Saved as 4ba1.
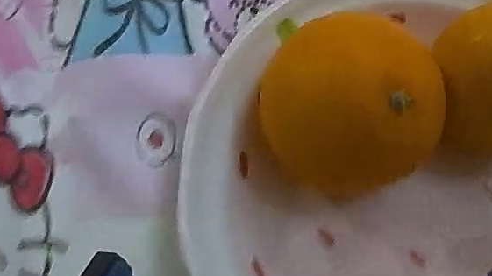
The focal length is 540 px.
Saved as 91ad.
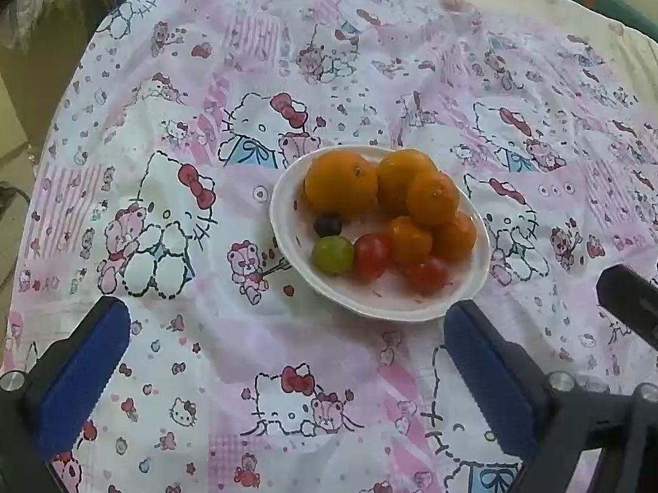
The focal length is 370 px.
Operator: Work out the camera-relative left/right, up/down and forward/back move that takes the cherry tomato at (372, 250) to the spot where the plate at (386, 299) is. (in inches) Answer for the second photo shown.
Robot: Right by 0.4 in, down by 1.5 in, back by 0.3 in.
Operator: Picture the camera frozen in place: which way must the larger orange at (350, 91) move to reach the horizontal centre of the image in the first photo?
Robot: Left.
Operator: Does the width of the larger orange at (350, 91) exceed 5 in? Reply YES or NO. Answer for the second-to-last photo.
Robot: NO.
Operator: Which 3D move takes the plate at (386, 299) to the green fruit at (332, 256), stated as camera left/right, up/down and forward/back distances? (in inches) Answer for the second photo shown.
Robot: Left by 1.7 in, up by 1.4 in, forward by 0.1 in.
